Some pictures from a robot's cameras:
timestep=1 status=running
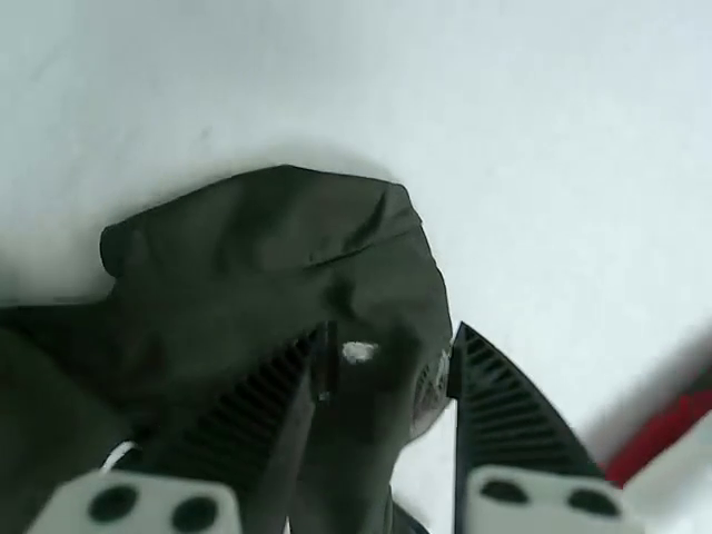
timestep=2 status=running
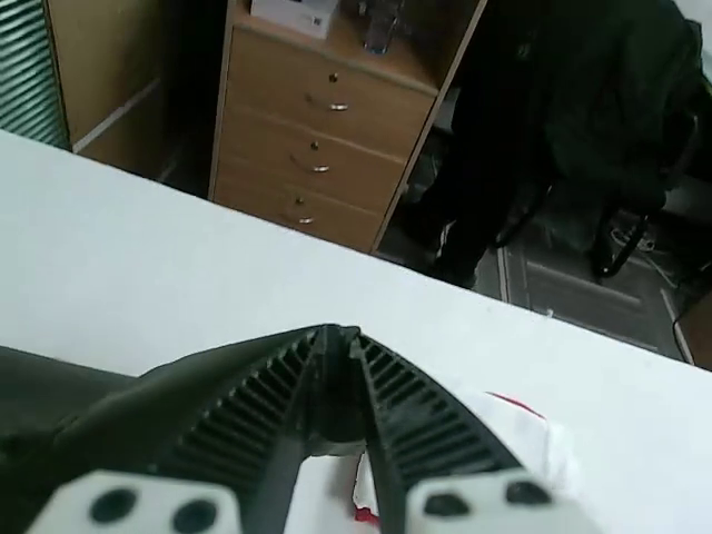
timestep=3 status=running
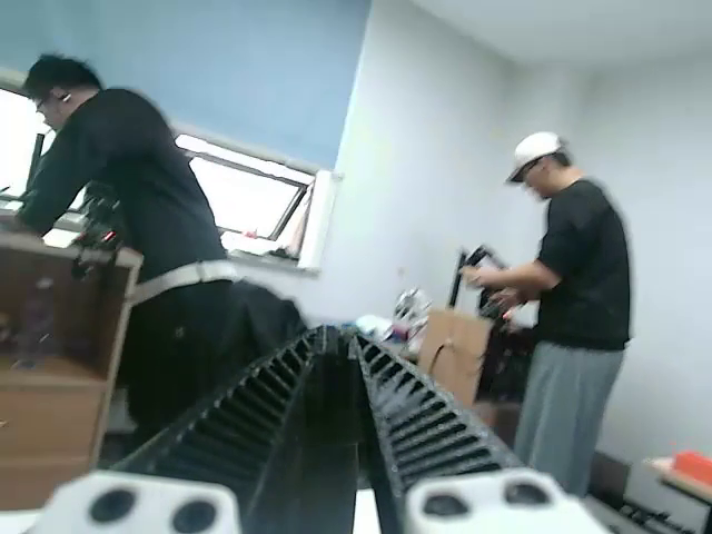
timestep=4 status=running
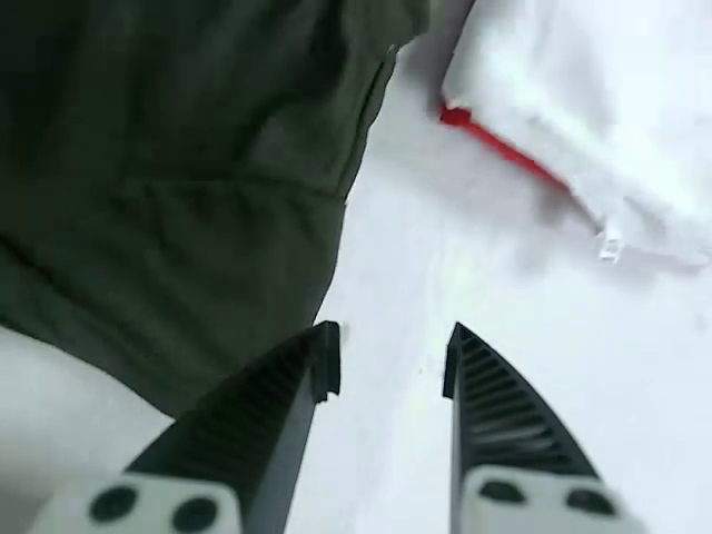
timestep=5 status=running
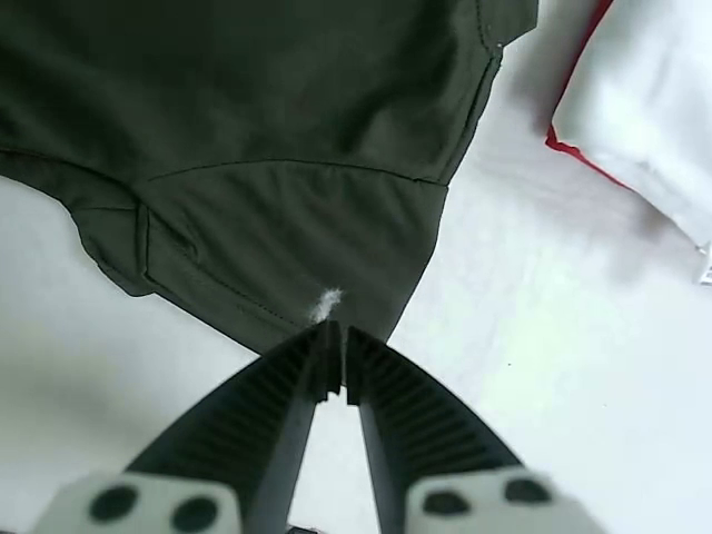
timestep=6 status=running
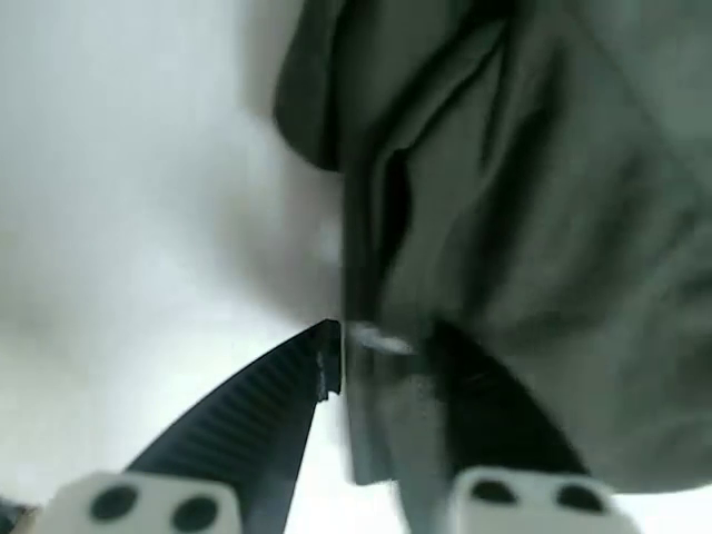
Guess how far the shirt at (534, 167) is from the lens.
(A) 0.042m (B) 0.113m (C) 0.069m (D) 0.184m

B

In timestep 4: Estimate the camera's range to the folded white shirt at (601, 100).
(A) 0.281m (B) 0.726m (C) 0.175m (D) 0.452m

C

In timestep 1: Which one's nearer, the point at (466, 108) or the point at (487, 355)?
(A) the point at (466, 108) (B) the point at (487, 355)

B

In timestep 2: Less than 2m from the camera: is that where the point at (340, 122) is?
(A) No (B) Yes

B

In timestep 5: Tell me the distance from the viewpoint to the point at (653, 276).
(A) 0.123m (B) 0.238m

B

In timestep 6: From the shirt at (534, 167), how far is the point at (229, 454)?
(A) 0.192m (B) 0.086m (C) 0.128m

B

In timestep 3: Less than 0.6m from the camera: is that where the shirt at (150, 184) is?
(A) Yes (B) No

B

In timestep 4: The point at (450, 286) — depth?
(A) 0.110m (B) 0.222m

B

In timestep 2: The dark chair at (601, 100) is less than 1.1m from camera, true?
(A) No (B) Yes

A

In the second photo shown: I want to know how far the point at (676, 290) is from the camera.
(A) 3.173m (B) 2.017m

B

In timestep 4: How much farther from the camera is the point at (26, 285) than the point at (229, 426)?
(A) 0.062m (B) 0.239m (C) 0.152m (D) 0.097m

D

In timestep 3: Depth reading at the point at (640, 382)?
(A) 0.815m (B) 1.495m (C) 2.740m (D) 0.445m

C

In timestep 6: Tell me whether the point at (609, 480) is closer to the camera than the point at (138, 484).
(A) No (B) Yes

A

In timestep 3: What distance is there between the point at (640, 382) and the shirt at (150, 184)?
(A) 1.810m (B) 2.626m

B

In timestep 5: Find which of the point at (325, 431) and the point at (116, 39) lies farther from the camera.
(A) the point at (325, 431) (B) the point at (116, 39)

A

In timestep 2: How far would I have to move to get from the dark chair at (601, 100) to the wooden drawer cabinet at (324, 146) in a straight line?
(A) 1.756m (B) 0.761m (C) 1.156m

B

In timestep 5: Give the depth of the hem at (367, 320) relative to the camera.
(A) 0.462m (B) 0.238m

B

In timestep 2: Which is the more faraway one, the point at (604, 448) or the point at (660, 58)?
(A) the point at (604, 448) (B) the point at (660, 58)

B

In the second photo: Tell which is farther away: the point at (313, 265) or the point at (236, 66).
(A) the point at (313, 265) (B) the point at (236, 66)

B

